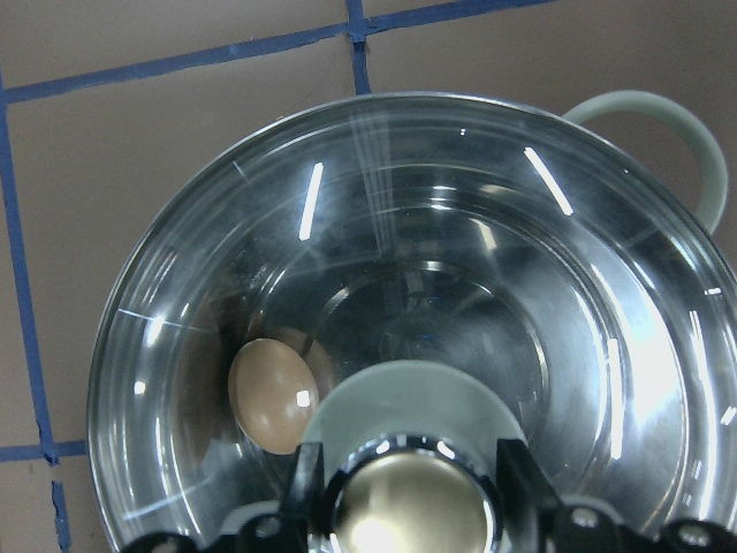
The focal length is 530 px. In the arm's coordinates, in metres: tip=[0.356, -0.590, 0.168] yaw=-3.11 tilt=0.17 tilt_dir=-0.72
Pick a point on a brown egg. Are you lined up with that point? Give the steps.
Brown egg: at (272, 388)
Spot straight below the gripper: (411, 473)
Error right in the image ≈ -0.074 m
Error up in the image ≈ 0.007 m
Image right, in the arm's axes = (cos(yaw), sin(yaw)) = (cos(-3.11), sin(-3.11)) = (-1.000, -0.032)
Image up, in the arm's axes = (-sin(yaw), cos(yaw)) = (0.032, -1.000)
Move = error right * image right + error up * image up = -0.074 * (-1.000, -0.032) + 0.007 * (0.032, -1.000) = (0.074, -0.005) m
Goal = tip + move = (0.356, -0.590) + (0.074, -0.005) = (0.430, -0.595) m
Length of the move = sqrt(0.074^2 + (-0.005)^2) = 0.074 m
Lined up (within 0.02 m)? 0.074 >= 0.02, so no
